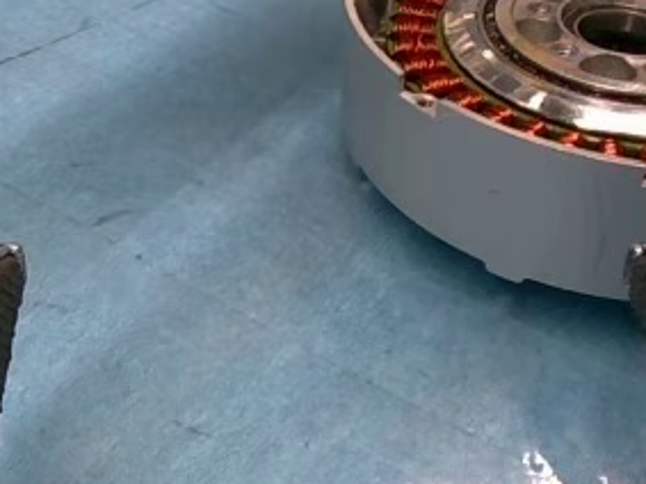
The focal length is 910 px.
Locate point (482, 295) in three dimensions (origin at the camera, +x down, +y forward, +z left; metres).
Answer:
(0.008, 0.144, -0.025)

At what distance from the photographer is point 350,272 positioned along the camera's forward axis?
0.146 meters

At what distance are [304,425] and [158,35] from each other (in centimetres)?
10.7

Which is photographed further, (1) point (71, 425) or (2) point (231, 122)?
(2) point (231, 122)

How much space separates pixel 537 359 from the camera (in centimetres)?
13.5

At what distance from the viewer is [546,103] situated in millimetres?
138

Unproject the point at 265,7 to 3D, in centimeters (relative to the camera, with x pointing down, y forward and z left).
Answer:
(-5.5, 20.7, 1.4)

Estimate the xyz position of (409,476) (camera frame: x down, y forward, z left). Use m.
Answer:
(0.031, 0.120, -0.011)

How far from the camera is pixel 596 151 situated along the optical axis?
0.438ft

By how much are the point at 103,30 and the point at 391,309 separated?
0.328ft

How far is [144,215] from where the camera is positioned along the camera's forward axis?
0.500ft

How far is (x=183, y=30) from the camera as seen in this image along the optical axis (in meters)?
0.198

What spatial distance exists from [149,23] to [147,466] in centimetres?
11.5

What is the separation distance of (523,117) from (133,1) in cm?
10.9

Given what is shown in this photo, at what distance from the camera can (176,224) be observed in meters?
0.151

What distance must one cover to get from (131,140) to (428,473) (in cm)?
8.5

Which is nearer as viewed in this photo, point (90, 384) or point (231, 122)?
point (90, 384)

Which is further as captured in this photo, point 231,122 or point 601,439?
point 231,122

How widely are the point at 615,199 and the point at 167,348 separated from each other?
6.7cm

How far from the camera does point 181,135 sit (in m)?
0.170

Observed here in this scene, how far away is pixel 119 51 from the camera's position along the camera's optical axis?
0.625 feet
